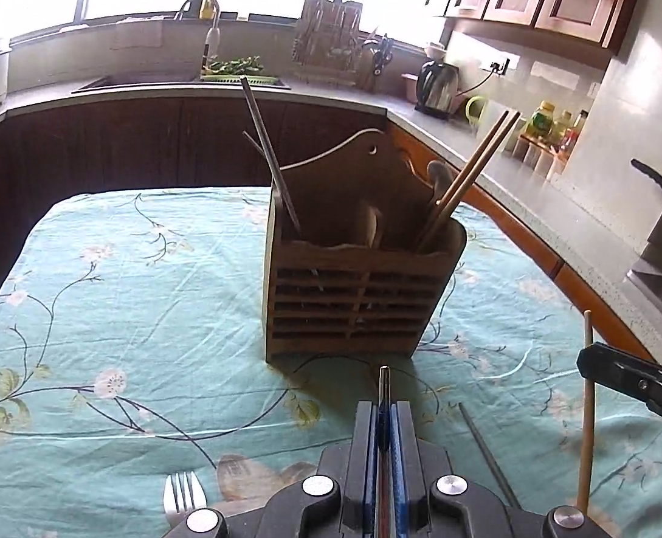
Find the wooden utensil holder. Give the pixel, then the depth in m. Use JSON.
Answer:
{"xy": [360, 290], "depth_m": 0.286}

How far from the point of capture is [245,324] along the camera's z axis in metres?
0.342

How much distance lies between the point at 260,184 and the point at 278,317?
3.751 ft

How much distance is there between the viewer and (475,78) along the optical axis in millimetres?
1590

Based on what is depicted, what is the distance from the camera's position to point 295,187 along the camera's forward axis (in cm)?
28.6

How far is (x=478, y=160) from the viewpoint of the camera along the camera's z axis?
278 mm

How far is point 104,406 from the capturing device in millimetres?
239

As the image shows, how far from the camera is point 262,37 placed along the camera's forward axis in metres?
1.440

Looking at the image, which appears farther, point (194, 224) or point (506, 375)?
point (194, 224)

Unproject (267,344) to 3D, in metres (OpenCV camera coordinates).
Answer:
(-0.053, 0.061, 0.300)

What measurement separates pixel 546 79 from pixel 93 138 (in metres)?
1.669

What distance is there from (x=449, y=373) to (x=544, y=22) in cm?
115.4

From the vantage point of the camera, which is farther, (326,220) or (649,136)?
(649,136)

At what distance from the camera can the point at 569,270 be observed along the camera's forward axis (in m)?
0.565

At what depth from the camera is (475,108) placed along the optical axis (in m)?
1.128

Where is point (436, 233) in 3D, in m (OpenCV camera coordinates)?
(0.086, -0.030, 0.298)

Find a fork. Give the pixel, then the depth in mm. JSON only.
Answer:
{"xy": [183, 494], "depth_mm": 196}

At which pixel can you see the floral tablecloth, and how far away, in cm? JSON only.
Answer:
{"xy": [104, 327], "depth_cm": 30.2}

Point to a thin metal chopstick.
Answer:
(383,448)

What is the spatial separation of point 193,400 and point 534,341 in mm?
377

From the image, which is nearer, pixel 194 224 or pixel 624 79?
pixel 194 224
